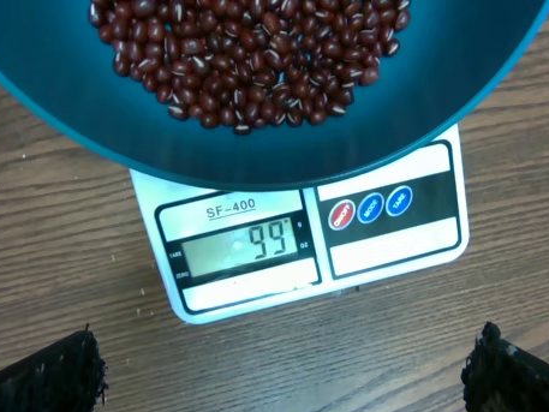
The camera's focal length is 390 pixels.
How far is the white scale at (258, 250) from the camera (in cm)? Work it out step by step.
Real size ~ 15.3 cm
Opposite edges: (152, 249), (465, 205)
Apparent size = sqrt((465 - 152)**2 + (249 - 205)**2) = 316 px
Distance = focal length * real size / apparent size = 390 * 15.3 / 316 = 18.9 cm
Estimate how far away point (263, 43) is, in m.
0.146
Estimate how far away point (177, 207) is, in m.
0.178
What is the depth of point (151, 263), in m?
0.200
